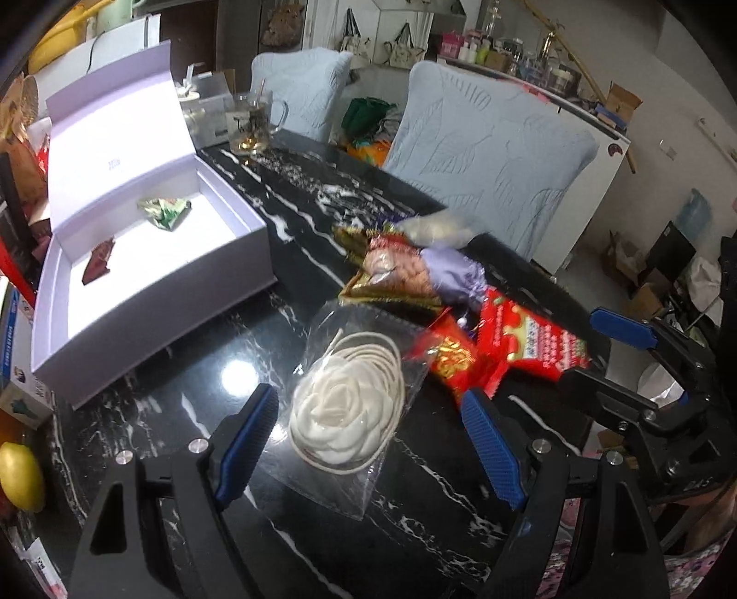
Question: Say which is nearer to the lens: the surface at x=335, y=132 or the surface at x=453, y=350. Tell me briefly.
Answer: Closer: the surface at x=453, y=350

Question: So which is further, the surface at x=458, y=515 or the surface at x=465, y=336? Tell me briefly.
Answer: Farther: the surface at x=465, y=336

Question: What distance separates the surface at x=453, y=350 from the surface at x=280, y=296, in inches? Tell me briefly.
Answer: The distance is about 5.5 inches.

